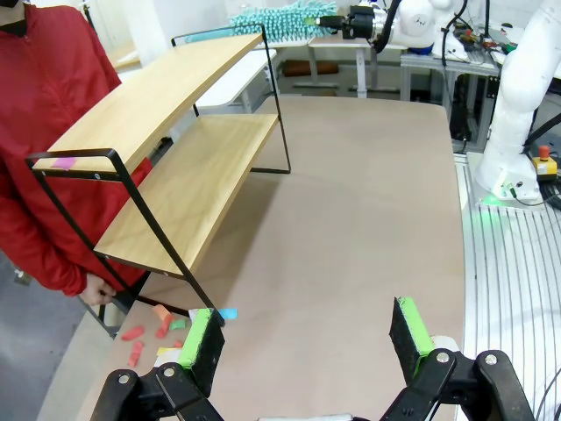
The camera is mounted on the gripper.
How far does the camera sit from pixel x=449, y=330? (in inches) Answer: 17.6 in.
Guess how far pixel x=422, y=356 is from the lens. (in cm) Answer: Approximately 9.7 cm.
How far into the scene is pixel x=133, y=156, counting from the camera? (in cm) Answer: Somewhere near 28.0 cm.
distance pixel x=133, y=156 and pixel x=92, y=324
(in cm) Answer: Somewhere around 173.3 cm.
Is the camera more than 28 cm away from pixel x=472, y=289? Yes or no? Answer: yes
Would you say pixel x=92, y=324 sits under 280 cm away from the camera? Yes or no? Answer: yes
